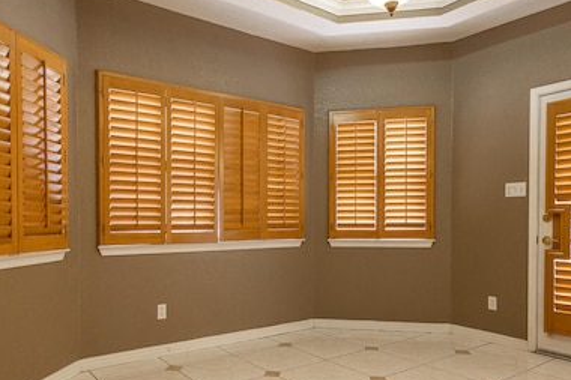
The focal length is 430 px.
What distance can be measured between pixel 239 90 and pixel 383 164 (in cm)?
160

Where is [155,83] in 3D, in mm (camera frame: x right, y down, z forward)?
(-1064, -855, 3547)

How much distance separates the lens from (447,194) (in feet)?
14.1

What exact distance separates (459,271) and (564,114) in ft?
5.33

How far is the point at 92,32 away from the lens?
3318mm

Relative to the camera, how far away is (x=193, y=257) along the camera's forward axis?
12.1 ft

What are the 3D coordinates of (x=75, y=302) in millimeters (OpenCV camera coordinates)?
(-1564, 844, 3074)

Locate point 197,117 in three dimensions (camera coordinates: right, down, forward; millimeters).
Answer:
(-768, -612, 3763)

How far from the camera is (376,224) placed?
14.2 ft

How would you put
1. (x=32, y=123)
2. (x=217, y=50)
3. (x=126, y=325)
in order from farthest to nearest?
(x=217, y=50)
(x=126, y=325)
(x=32, y=123)

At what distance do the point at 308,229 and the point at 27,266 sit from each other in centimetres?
263

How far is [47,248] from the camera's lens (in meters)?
2.74

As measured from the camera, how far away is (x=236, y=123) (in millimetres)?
4005

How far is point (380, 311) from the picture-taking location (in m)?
4.31

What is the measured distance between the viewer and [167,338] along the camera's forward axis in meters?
3.49

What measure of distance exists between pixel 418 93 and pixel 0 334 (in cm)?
403

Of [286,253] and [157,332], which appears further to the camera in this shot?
[286,253]

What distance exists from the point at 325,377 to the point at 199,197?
1812 mm

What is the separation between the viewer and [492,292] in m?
3.94

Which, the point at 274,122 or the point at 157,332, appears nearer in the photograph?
the point at 157,332

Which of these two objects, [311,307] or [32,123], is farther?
[311,307]

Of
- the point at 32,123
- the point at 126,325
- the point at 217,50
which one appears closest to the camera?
the point at 32,123

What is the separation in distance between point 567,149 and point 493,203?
73 cm
